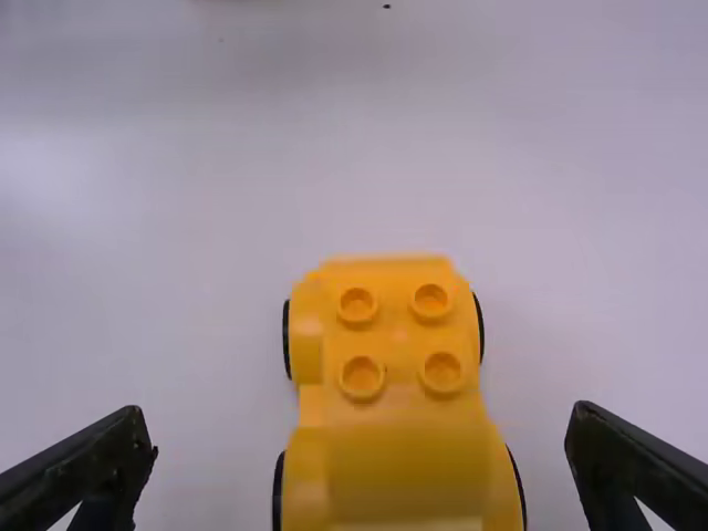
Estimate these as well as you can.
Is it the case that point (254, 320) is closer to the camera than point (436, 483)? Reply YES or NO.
NO
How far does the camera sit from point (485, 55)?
26.1 cm, roughly.
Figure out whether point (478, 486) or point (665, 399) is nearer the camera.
Looks like point (478, 486).
